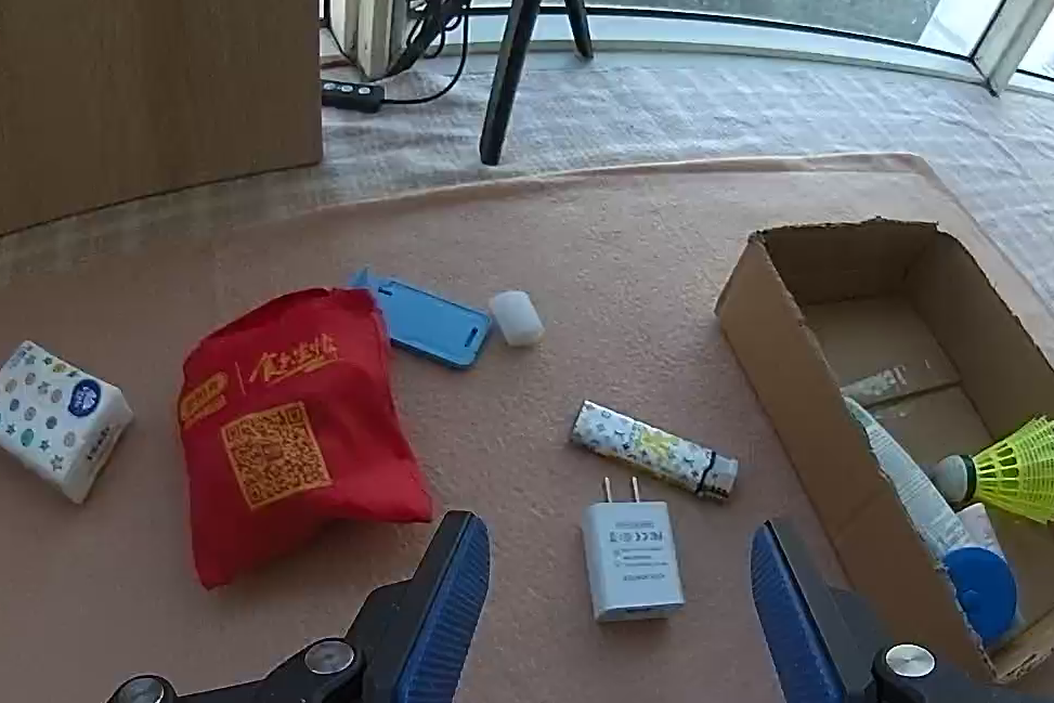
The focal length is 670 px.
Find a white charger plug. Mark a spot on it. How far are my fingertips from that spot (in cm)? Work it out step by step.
Where the fingertips would meet: at (619, 527), depth ≈ 13.1 cm
White charger plug: at (630, 550), depth ≈ 26.4 cm
Ahead = object depth - fingertip depth = 26.4 - 13.1 = 13.3 cm
Right of the fingertips ≈ 0.4 cm
Down from the fingertips ≈ 4.5 cm
Distance = √(ahead² + right² + down²) = √(13.3² + 0.4² + 4.5²) = 14.0 cm
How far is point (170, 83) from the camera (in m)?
0.303
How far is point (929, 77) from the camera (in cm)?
81.1
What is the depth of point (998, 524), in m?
0.341
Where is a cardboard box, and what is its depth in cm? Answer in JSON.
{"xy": [866, 272], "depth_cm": 41.4}
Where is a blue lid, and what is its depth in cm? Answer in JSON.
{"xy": [986, 589], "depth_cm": 25.6}
